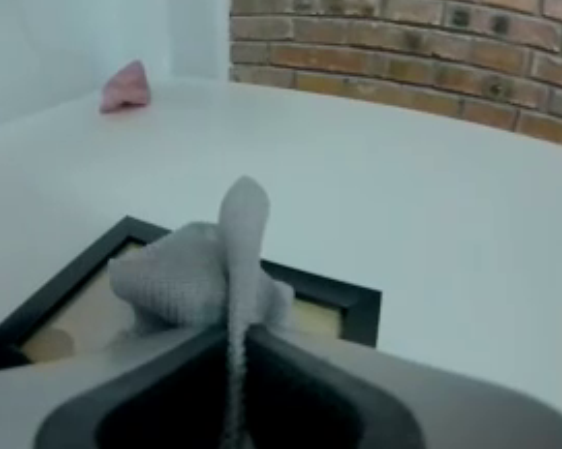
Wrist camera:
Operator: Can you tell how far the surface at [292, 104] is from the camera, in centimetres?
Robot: Along the camera's viewing axis, the surface at [292, 104] is 42.3 centimetres out.
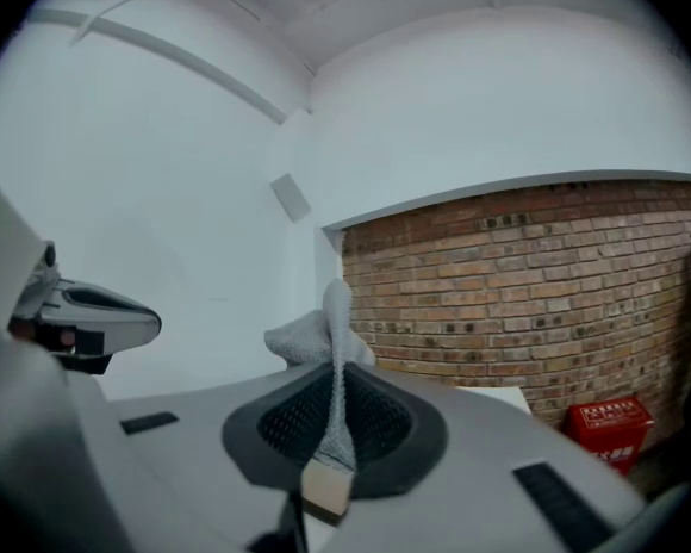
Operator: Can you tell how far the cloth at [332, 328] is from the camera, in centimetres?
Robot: Along the camera's viewing axis, the cloth at [332, 328] is 11.3 centimetres out.
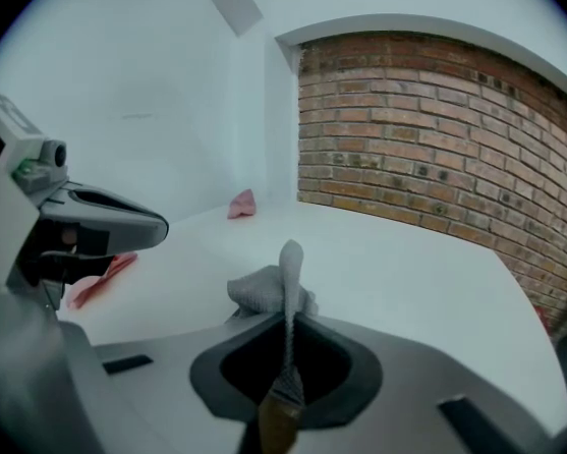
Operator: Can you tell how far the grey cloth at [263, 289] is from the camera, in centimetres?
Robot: Along the camera's viewing axis, the grey cloth at [263, 289] is 11.4 centimetres out.
